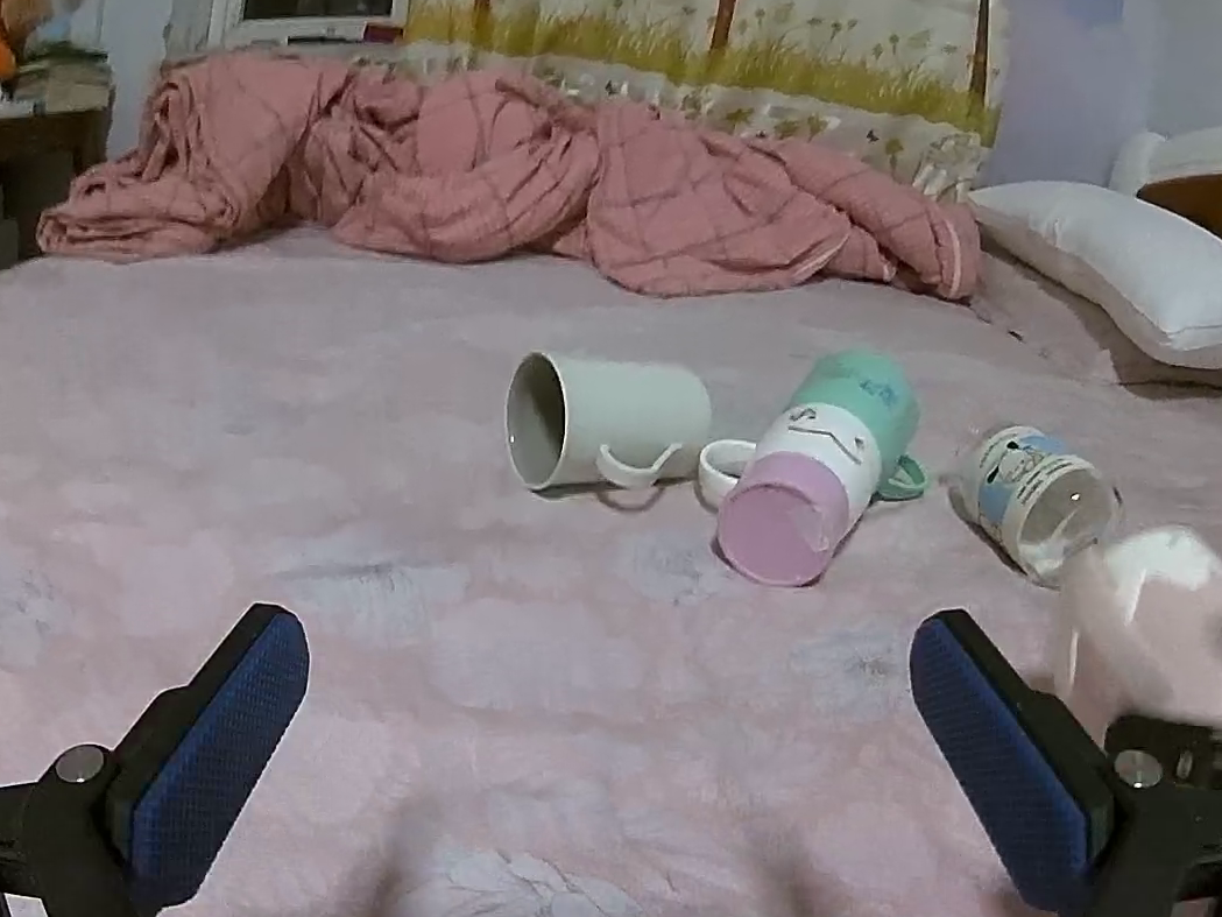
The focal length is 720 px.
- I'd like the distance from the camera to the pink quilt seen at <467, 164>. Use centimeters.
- roughly 101.9 cm
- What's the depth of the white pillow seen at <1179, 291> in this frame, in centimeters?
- roughly 73.7 cm
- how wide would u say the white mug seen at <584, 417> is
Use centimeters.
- roughly 7.4 cm
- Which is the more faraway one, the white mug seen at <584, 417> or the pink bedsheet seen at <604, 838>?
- the white mug
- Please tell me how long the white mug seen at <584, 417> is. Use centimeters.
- roughly 13.0 cm
